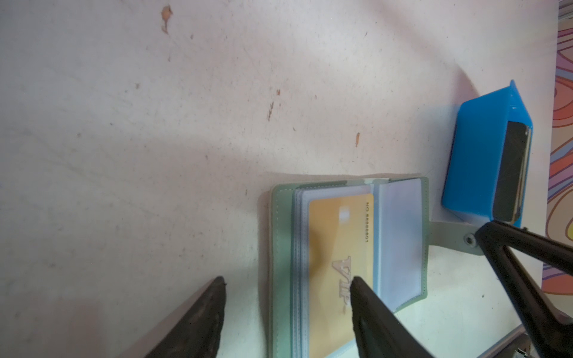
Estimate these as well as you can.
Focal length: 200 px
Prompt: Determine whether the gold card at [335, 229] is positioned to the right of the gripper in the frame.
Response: Yes

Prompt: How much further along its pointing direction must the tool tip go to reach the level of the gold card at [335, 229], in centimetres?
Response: 3.0 cm ahead.

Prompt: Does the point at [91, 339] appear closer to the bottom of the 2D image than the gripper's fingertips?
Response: Yes.

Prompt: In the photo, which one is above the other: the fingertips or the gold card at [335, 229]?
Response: In the photo, the gold card at [335, 229] is above the fingertips.

